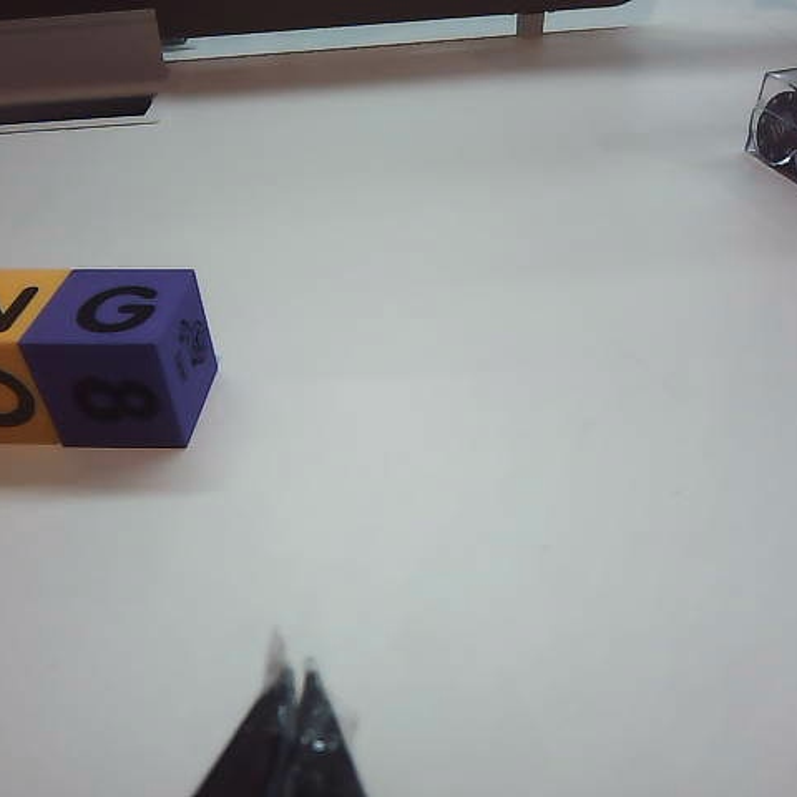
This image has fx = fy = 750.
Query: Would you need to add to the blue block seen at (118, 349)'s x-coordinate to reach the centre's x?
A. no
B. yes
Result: B
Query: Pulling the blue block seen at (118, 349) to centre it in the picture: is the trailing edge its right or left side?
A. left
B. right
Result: A
